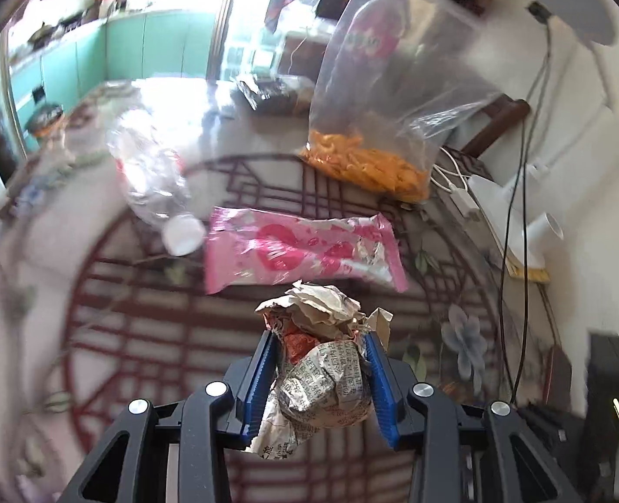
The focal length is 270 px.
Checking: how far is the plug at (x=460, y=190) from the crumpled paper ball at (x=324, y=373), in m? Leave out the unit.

0.394

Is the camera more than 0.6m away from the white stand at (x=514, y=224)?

No.

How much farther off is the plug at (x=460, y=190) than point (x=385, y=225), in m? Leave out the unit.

0.137

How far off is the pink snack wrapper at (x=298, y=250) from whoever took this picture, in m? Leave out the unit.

0.202

